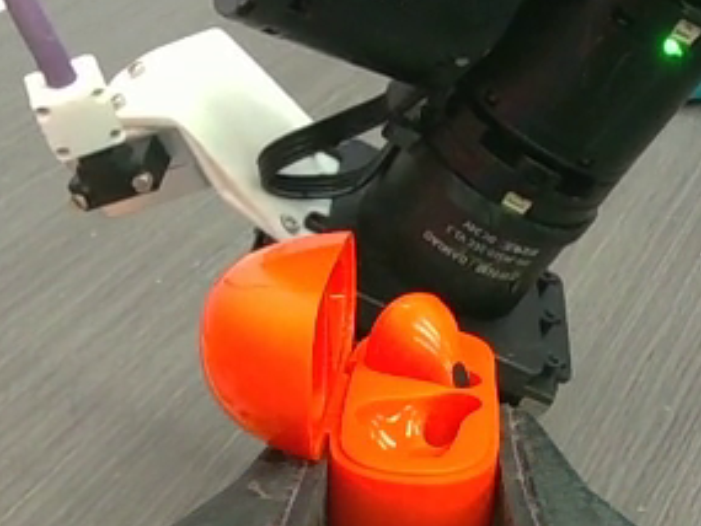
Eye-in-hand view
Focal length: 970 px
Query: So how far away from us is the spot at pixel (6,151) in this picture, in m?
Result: 0.582 meters, roughly.
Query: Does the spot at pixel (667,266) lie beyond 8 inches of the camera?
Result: yes
